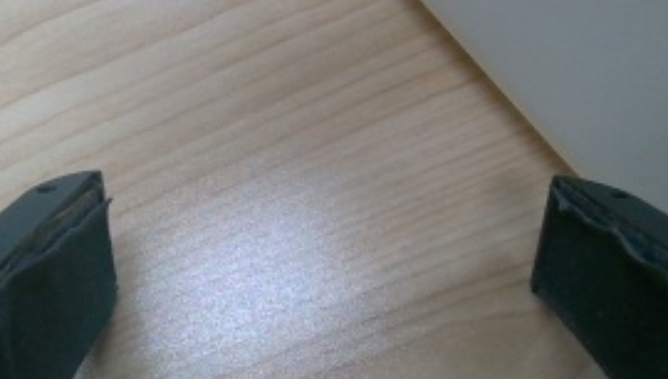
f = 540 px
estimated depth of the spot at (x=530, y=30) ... 11.2 centimeters
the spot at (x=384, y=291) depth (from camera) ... 10.5 centimeters
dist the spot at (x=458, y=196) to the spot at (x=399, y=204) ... 1.3 centimeters
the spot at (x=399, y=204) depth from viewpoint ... 11.4 centimeters
